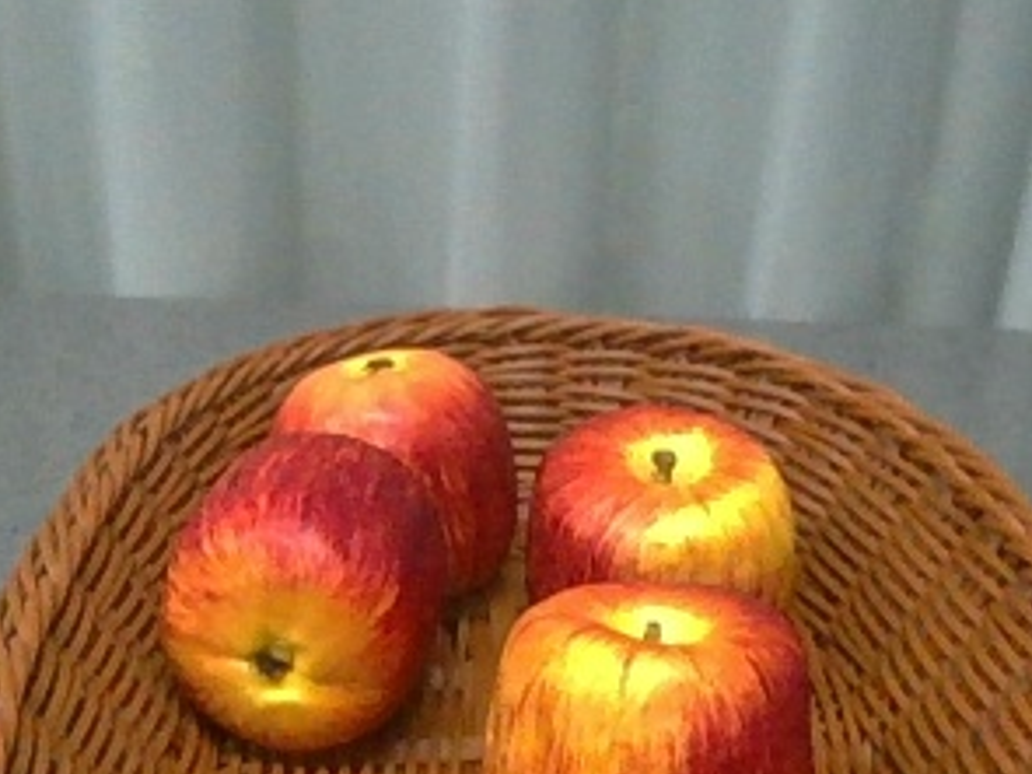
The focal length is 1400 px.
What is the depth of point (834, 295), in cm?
66.6
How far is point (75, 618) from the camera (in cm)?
31.7
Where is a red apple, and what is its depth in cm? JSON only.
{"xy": [411, 401], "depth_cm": 36.8}
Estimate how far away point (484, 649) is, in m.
0.384
